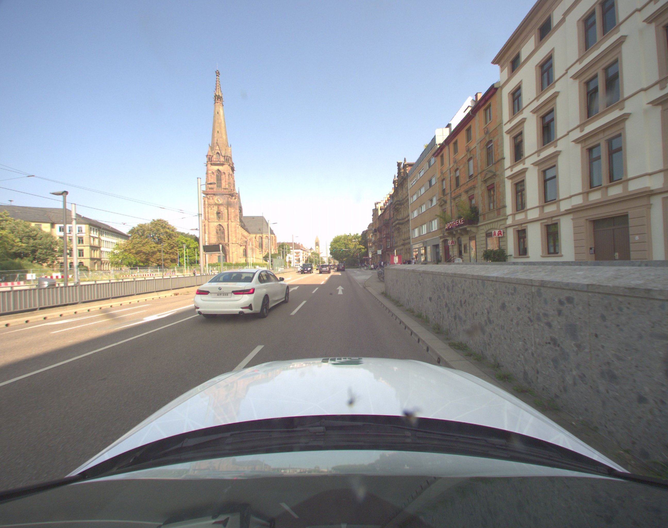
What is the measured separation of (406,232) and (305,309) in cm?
4305

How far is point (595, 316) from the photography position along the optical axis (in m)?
2.01

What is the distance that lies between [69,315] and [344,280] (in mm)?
17993

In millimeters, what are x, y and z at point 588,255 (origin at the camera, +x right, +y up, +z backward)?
(13254, 364, -13244)

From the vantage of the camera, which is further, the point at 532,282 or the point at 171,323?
the point at 171,323

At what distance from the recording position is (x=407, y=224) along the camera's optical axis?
160 ft

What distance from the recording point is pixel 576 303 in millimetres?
2181

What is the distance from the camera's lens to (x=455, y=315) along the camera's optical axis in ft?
14.8

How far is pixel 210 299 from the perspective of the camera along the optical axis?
6004 millimetres

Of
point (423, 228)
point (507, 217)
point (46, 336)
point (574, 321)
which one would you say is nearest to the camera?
point (574, 321)

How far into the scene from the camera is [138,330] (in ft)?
20.6

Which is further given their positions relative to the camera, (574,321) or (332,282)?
(332,282)

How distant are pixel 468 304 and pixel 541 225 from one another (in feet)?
55.6

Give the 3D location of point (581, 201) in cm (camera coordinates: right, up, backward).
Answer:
(1307, 325, -1348)

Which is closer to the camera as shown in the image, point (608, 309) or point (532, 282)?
point (608, 309)

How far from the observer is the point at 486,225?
22.1 meters

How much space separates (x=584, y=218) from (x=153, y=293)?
24.5 metres

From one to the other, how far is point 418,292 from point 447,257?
27565mm

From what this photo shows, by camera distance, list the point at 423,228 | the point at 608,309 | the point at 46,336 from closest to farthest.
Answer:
the point at 608,309 < the point at 46,336 < the point at 423,228

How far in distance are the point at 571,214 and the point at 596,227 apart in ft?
4.41

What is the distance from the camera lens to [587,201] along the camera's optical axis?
13055 mm

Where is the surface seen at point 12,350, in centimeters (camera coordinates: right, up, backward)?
(-672, -179, -515)

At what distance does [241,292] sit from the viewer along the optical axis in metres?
6.18
